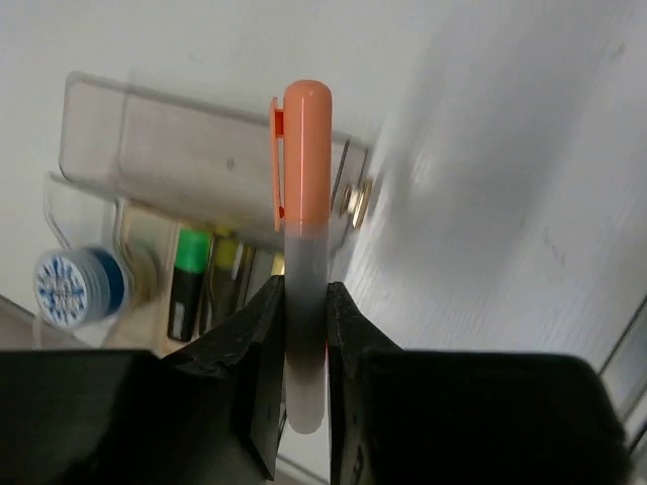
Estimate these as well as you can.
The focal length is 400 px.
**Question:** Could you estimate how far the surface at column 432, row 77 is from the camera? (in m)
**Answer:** approximately 0.275 m

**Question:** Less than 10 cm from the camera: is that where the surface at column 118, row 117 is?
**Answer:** no

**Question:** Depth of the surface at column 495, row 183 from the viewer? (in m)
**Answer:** approximately 0.274 m

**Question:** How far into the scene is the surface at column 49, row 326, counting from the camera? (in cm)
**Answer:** approximately 43.5 cm

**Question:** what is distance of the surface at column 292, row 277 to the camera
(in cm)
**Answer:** approximately 12.5 cm

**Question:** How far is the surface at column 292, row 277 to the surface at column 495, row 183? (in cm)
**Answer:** approximately 20.4 cm

